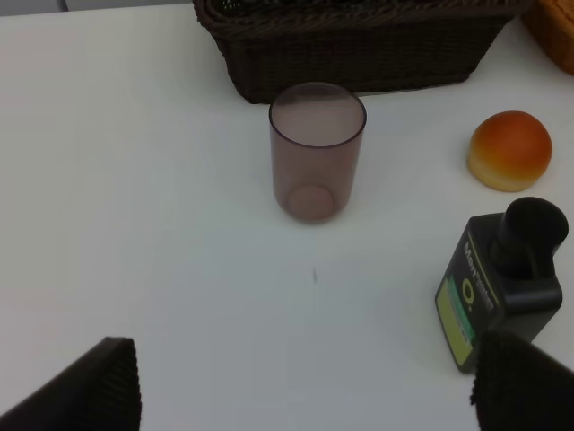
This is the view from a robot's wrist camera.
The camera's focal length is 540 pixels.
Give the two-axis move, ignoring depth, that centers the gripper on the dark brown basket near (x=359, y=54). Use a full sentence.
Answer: Pointing the fingers straight at the dark brown basket calls for a shift of 6 cm to the right and 2 cm up.
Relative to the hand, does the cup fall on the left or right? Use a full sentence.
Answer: Compared with the jaws, the cup is off to the right.
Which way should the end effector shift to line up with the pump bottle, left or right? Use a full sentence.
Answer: To line up with the pump bottle, the gripper must shift right.
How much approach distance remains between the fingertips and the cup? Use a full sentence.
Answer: Measured along the approach axis, the fingertips are short of the cup by 24 cm.
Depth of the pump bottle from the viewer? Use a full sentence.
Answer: From the lens, the pump bottle is about 28 cm away.
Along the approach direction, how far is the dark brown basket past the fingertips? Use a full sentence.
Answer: The fingertips would draw even with the dark brown basket after a forward move of 39 cm.
